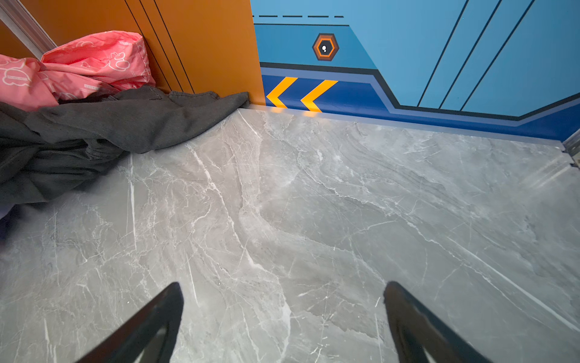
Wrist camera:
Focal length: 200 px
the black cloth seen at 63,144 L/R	Left
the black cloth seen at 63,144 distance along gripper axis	25.5 centimetres
